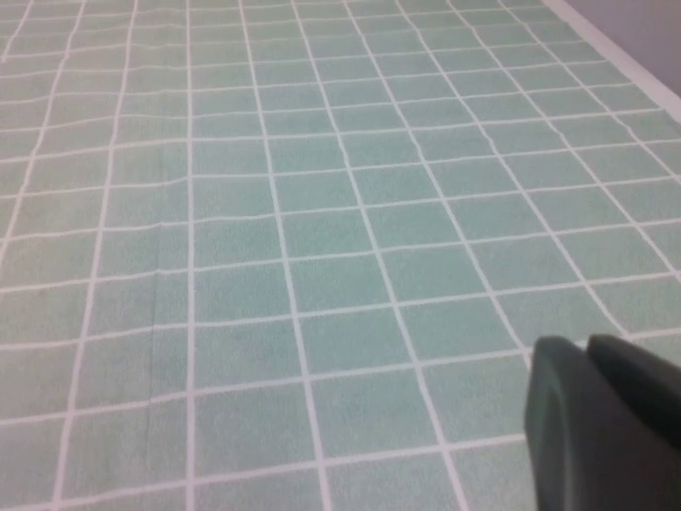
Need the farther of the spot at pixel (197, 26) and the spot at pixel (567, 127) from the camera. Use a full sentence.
Between the spot at pixel (197, 26) and the spot at pixel (567, 127), the one lying at greater depth is the spot at pixel (197, 26).

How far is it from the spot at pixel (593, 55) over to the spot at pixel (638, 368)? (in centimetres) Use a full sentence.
The direct distance between the spot at pixel (593, 55) and the spot at pixel (638, 368) works out to 52.2 centimetres.

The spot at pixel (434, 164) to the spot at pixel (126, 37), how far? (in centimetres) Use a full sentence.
The straight-line distance between the spot at pixel (434, 164) and the spot at pixel (126, 37) is 32.8 centimetres.

